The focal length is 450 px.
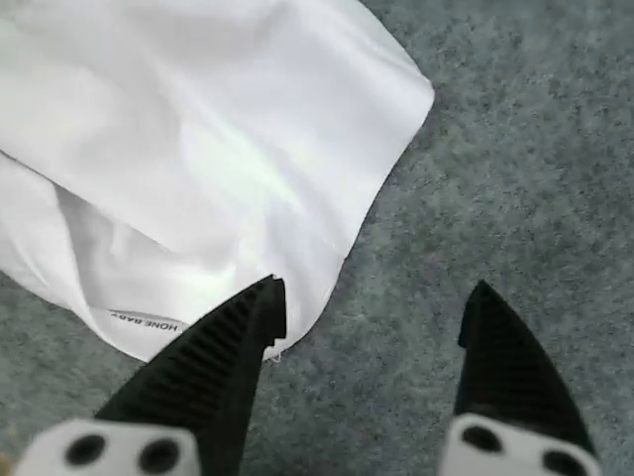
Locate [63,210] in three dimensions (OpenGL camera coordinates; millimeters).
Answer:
(-105, 8, -191)

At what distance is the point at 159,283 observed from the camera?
0.207m

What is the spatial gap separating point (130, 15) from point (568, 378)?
0.888ft

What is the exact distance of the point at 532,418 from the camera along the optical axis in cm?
7.8

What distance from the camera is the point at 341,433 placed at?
251 millimetres

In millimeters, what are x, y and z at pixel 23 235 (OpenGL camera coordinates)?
(-123, -2, -193)

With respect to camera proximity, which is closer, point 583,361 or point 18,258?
point 18,258

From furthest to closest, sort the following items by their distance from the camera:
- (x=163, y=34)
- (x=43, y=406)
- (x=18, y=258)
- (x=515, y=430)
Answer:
(x=43, y=406) > (x=18, y=258) > (x=163, y=34) > (x=515, y=430)

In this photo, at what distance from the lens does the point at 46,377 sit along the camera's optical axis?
22.6 centimetres

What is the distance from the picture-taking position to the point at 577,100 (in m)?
0.184

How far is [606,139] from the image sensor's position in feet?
0.628

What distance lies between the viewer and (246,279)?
207mm

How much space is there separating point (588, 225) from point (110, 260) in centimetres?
21.7

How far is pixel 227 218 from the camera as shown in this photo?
7.71 inches

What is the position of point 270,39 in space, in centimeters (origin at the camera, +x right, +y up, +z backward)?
(-1.6, 7.2, -17.0)

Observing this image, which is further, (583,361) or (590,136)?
(583,361)

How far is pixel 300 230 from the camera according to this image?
0.201 metres

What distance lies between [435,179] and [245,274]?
9.5cm

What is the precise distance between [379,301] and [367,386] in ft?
0.171

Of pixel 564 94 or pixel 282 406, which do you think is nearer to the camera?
pixel 564 94

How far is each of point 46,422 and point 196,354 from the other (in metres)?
0.195

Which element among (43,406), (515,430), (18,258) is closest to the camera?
(515,430)

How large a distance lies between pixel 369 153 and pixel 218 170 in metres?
0.064
